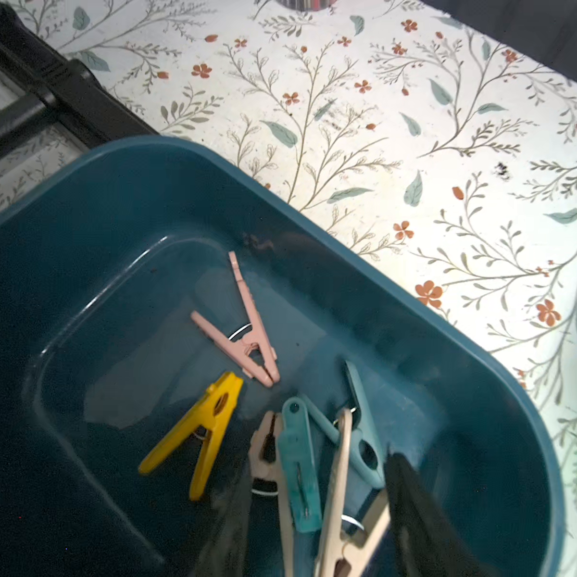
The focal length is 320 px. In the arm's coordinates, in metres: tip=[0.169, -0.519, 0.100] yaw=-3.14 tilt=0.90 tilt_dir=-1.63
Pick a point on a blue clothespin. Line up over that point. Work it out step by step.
Blue clothespin: at (294, 441)
Spot straight below the gripper: (309, 461)
Error right in the image ≈ -0.007 m
Error up in the image ≈ 0.008 m
Image right, in the arm's axes = (cos(yaw), sin(yaw)) = (cos(-3.14), sin(-3.14)) = (-1.000, -0.002)
Image up, in the arm's axes = (-sin(yaw), cos(yaw)) = (0.002, -1.000)
Move = error right × image right + error up × image up = -0.007 × (-1.000, -0.002) + 0.008 × (0.002, -1.000) = (0.007, -0.008) m
Target = tip + move = (0.169, -0.519) + (0.007, -0.008) = (0.176, -0.527) m
Length of the move = √(0.007² + (-0.008)²) = 0.011 m
Already lined up (within 0.02 m)? 0.011 < 0.02, so yes
